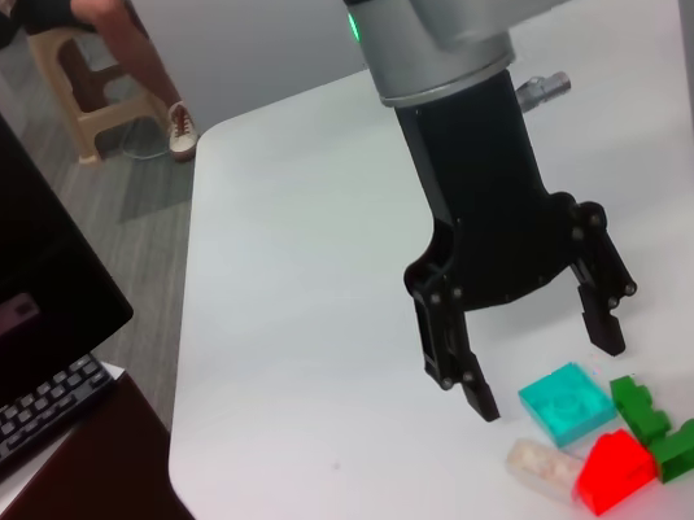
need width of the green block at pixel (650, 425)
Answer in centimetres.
1.4 centimetres
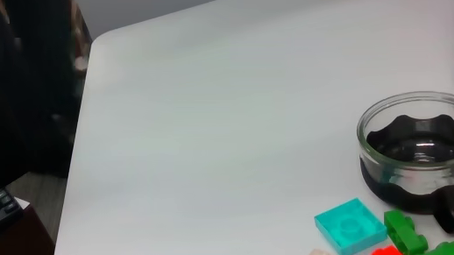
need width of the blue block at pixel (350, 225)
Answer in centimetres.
3.3 centimetres
